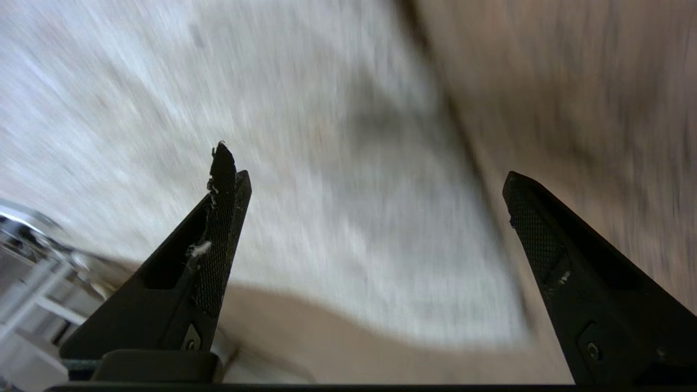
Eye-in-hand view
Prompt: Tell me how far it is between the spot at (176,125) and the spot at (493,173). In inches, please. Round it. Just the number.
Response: 7

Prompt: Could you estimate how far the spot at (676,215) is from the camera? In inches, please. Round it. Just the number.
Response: 6

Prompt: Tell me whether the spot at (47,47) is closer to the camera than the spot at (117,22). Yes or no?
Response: No.

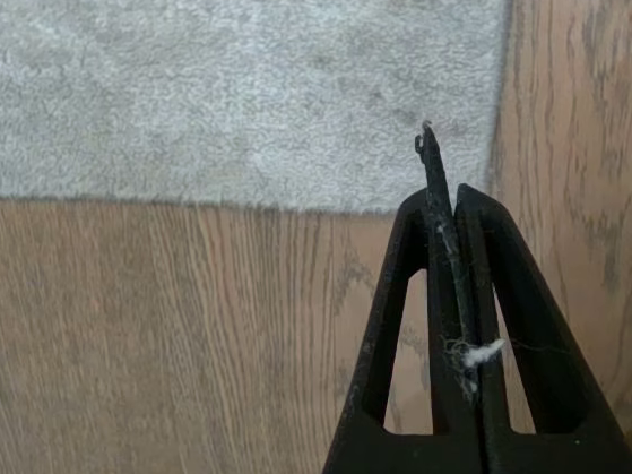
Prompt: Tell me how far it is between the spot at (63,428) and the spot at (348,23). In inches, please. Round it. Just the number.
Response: 16

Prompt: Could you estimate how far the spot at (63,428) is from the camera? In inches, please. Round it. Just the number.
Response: 24

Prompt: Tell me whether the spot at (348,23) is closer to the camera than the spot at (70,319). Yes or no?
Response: Yes.

